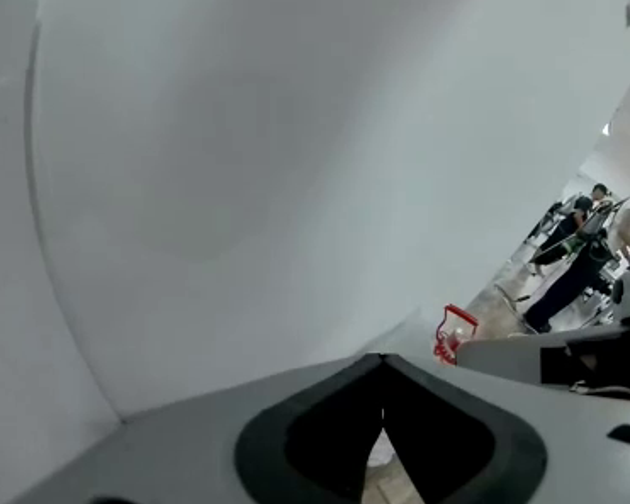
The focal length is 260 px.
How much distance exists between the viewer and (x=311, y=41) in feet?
0.588

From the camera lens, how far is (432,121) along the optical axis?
27.7cm

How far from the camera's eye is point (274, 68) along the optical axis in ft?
0.614

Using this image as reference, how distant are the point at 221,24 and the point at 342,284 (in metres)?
0.395

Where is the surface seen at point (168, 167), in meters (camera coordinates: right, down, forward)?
(-0.130, -0.071, 0.214)

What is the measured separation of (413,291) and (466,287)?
0.352 metres

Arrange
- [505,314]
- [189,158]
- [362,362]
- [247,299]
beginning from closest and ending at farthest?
[362,362] < [189,158] < [247,299] < [505,314]

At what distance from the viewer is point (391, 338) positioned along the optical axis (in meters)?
0.754

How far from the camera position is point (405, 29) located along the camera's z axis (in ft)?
0.616

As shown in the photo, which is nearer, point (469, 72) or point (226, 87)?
point (226, 87)

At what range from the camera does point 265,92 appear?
0.655ft

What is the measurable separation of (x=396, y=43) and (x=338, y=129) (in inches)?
4.21

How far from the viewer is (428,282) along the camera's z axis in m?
0.623

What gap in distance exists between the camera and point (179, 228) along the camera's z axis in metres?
0.259

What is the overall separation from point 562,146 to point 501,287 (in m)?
2.739

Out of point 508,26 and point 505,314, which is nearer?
point 508,26

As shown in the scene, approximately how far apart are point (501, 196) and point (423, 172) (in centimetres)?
30.7

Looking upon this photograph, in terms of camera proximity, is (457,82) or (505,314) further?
(505,314)

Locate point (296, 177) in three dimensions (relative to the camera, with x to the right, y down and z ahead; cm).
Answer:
(-2.2, -7.9, 27.1)

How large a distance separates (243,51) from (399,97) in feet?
0.548

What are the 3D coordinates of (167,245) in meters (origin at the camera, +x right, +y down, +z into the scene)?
(-0.157, -0.005, 0.267)

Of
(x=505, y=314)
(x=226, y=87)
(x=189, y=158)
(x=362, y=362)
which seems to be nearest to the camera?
(x=362, y=362)

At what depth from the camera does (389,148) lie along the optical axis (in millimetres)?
286
